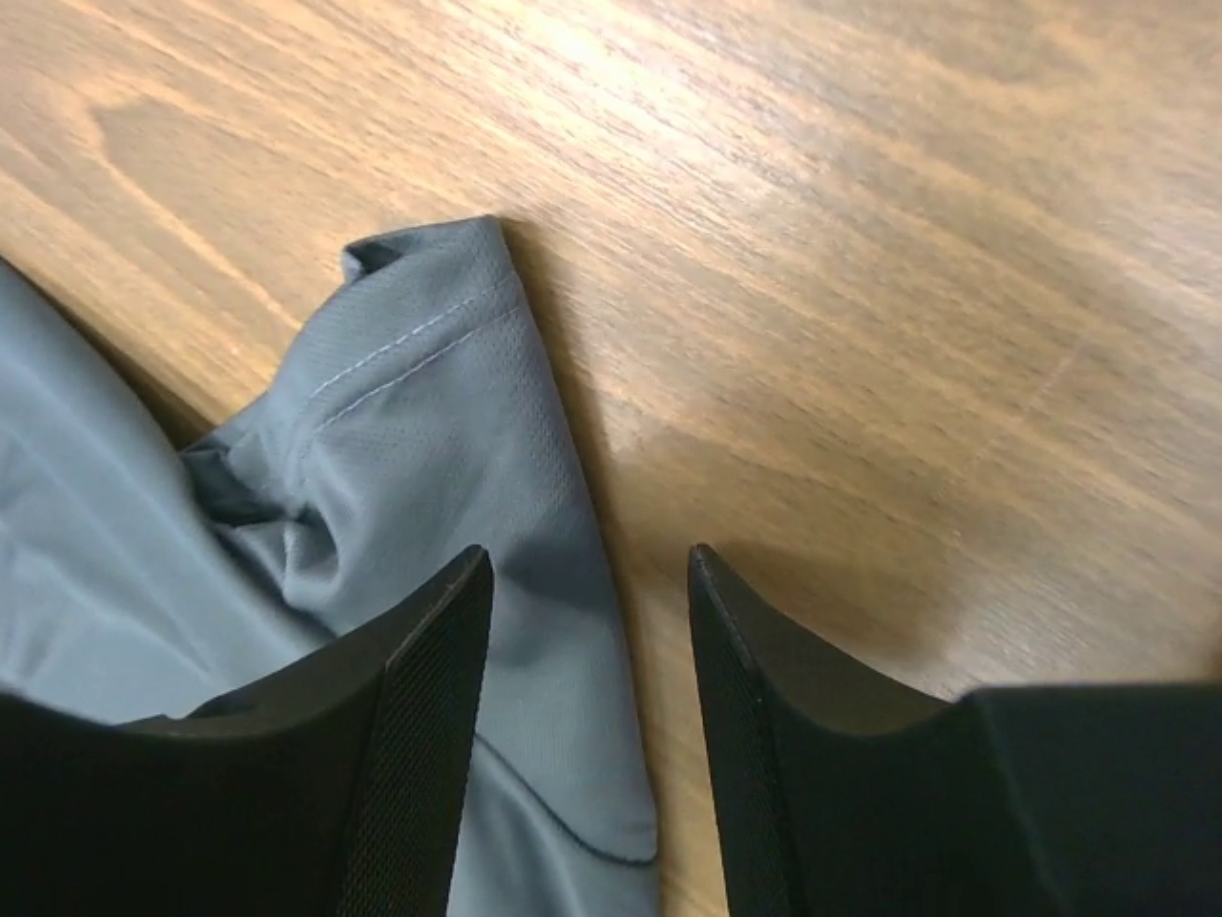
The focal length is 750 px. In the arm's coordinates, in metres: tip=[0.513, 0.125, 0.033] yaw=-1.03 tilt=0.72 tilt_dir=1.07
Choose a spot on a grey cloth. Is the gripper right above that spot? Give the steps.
Grey cloth: pixel (167, 577)
Spot straight below the gripper: (598, 551)
Offset right in the picture ≈ -0.136 m
Offset up in the picture ≈ -0.029 m
Picture right, in the arm's axes = (cos(yaw), sin(yaw)) = (cos(-1.03), sin(-1.03)) = (0.515, -0.857)
Picture up, in the arm's axes = (-sin(yaw), cos(yaw)) = (0.857, 0.515)
Move = offset right × picture right + offset up × picture up = -0.136 × (0.515, -0.857) + (-0.029) × (0.857, 0.515) = (-0.095, 0.102) m
Goal = tip + move = (0.513, 0.125) + (-0.095, 0.102) = (0.418, 0.227) m
Distance to move = √((-0.095)² + 0.102²) = 0.139 m
Lined up (within 0.02 m)? 0.139 ≥ 0.02, so no
